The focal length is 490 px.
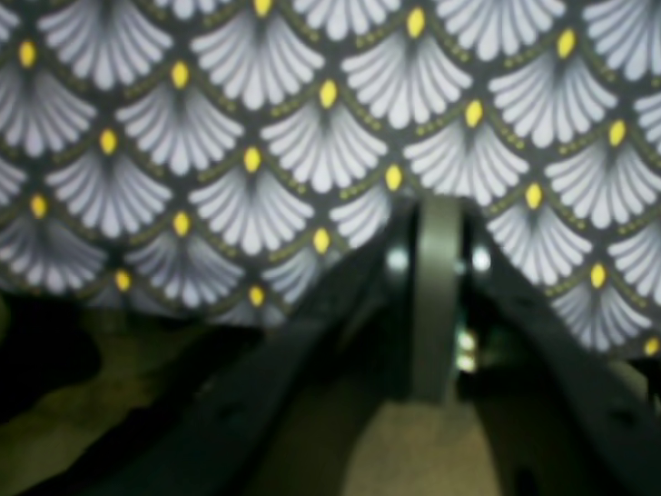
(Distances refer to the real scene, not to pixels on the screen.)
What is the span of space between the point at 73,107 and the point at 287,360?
0.109 m

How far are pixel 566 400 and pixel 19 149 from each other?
15.4cm

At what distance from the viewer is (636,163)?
0.397 feet

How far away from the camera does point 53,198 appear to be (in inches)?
6.07

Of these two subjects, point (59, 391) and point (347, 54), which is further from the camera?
point (59, 391)

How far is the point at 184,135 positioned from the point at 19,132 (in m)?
0.045

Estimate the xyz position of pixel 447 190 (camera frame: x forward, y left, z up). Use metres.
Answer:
(0.133, -0.032, 0.016)

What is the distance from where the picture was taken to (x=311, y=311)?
87 mm

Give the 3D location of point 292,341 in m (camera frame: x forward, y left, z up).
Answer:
(0.080, 0.006, -0.015)

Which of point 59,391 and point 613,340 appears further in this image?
point 59,391

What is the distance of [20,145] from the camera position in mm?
153

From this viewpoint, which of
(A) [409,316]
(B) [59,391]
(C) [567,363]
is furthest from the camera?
(B) [59,391]

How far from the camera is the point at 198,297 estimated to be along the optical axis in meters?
0.154

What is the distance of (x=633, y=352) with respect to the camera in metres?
0.131

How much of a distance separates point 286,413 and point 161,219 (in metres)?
0.098

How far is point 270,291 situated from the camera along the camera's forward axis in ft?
0.487

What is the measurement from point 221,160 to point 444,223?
0.071 meters

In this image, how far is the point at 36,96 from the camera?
14.9 cm

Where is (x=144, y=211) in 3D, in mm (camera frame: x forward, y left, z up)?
(150, 50, 10)

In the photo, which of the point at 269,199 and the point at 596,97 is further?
the point at 269,199

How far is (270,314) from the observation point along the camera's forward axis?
0.151 metres

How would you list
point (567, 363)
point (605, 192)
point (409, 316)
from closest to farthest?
point (567, 363)
point (409, 316)
point (605, 192)

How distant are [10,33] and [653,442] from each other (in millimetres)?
172
